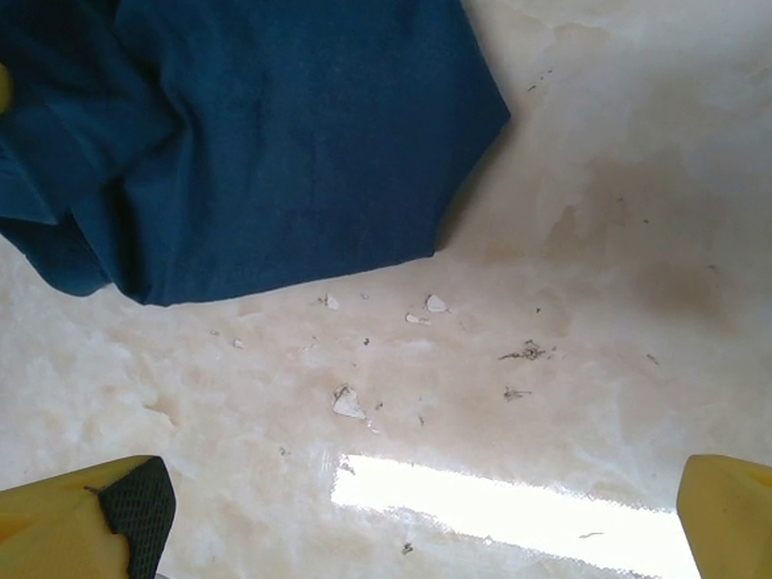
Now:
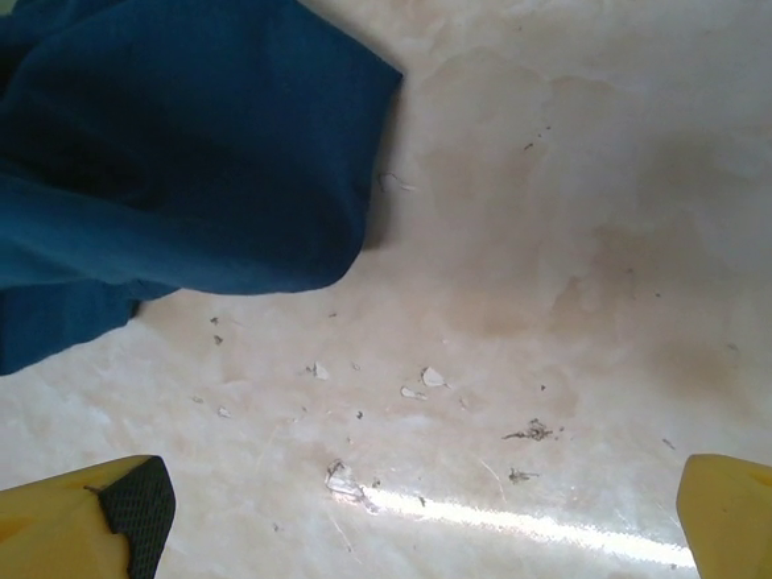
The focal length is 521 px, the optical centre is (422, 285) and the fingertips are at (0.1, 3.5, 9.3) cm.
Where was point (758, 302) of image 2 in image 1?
[738, 226]
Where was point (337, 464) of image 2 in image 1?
[343, 389]
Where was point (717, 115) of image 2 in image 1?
[704, 55]
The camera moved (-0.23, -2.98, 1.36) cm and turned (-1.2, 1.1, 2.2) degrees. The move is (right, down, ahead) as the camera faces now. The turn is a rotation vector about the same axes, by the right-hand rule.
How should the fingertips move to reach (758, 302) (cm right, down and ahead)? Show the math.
Match in image 1: (738, 226)
Lens distortion: small
With the camera's turn undone = (738, 226) rotated by (1.2, -1.1, -2.2) degrees = (723, 204)
Parallax in y = 204 - 302 = -98 px
Pixels from centre = 204 - 285 = -81 px
Depth = (focal length * move down - pixels from centre * move ahead) / parallax = (521 * (-2.98) - (-81) * 1.36) / (-98) = (-1552.58 - (-110.16)) / (-98) = -1442.42 / (-98) = 14.7 cm
Right of the camera = (x - centre x) * depth / focal length = (758 - 422) * 14.7 / 521 = 9.5 cm
Down from the camera = (y - centre y) * depth / focal length = (302 - 285) * 14.7 / 521 = 0.5 cm
From the fingertips = (right, down, depth) - fingertips = (9.5, 0.5, 14.7) - (0.1, 3.5, 9.3) = (9.4, -3.0, 5.4) cm
Would the fingertips close on that exact spot? no
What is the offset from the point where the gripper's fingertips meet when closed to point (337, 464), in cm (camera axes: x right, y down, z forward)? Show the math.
Match in image 1: (343, 389)
Lens distortion: small
With the camera's turn undone = (343, 389) rotated by (1.2, -1.1, -2.2) degrees = (337, 381)
Parallax in y = 381 - 464 = -83 px
Pixels from centre = 381 - 285 = 96 px
Depth = (focal length * move down - pixels from centre * move ahead) / parallax = (521 * (-2.98) - 96 * 1.36) / (-83) = (-1552.58 - 130.56) / (-83) = -1683.14 / (-83) = 20.3 cm
Right of the camera = (x - centre x) * depth / focal length = (337 - 422) * 20.3 / 521 = -3.3 cm
Down from the camera = (y - centre y) * depth / focal length = (464 - 285) * 20.3 / 521 = 7.0 cm
From the fingertips = (right, down, depth) - fingertips = (-3.3, 7.0, 20.3) - (0.1, 3.5, 9.3) = (-3.4, 3.5, 11.0) cm
Would the fingertips close on that exact spot? no
